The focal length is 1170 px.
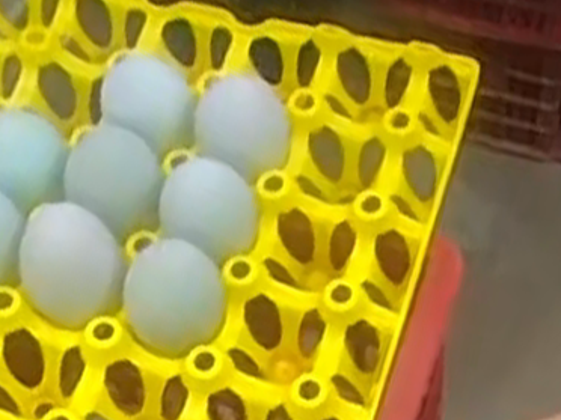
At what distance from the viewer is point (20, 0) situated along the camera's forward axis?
68.0cm

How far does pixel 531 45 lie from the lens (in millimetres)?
2142

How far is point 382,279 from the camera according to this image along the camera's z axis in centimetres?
55.3

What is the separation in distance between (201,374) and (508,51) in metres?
1.778

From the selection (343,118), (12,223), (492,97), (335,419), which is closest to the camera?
(335,419)

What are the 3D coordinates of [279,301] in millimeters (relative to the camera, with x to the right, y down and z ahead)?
(0, 43, 543)

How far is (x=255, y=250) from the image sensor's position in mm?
549

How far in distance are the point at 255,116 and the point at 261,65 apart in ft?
0.282

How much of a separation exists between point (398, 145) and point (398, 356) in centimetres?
11.2

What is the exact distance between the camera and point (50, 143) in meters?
0.574

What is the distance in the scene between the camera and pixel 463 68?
1.990 feet

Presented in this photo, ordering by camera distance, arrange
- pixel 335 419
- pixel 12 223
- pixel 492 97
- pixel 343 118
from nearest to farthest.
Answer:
pixel 335 419
pixel 12 223
pixel 343 118
pixel 492 97

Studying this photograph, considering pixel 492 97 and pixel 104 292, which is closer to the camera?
pixel 104 292

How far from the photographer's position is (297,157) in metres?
0.586

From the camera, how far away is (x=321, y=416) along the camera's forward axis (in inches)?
19.53

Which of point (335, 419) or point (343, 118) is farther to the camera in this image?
point (343, 118)

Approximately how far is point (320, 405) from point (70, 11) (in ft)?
0.956

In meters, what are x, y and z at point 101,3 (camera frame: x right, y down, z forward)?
(-0.097, -0.113, 0.663)

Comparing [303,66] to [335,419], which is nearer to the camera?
[335,419]

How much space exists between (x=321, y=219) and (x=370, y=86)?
103mm

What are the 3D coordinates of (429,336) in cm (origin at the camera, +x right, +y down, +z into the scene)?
(6.7, 5.7, 52.2)

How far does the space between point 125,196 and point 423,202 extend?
0.483 feet

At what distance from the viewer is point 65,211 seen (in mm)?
532
